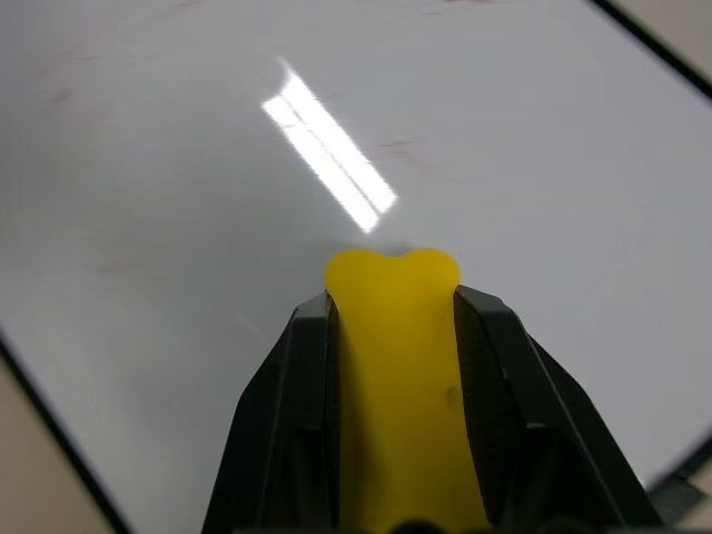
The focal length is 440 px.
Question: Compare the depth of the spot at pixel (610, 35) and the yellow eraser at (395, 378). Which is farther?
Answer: the spot at pixel (610, 35)

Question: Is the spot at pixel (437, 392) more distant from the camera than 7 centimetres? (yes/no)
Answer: yes

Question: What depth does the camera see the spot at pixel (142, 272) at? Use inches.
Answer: 4.8 inches

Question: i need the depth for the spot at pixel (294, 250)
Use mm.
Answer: 123 millimetres

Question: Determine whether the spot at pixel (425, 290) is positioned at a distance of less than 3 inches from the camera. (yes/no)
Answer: no

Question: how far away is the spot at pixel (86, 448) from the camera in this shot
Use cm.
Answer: 11.4 centimetres

